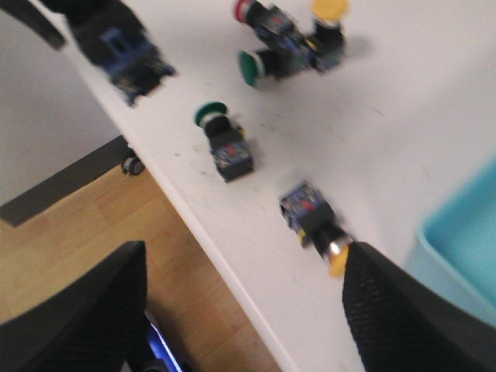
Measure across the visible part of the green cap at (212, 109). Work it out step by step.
Actual size: about 3.4 cm
Edge pixels: (195, 117), (225, 105)
Apparent size = sqrt((225 - 195)^2 + (117 - 105)^2) = 32 px
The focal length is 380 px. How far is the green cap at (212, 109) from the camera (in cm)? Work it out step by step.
Depth = focal length * actual size / apparent size = 380 * 3.4 / 32 = 40.4 cm
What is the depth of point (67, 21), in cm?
16.6
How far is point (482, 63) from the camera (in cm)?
43.9
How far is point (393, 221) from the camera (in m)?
0.366
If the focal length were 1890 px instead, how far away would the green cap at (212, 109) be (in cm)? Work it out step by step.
Depth = focal length * actual size / apparent size = 1890 * 3.4 / 32 = 200.8 cm
